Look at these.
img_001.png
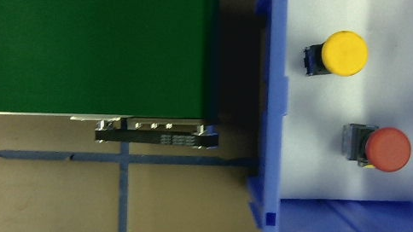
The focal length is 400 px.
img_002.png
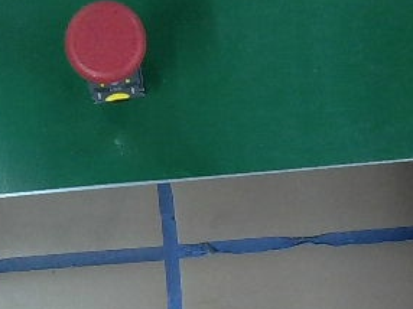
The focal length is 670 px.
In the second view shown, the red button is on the left.
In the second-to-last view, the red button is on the right.
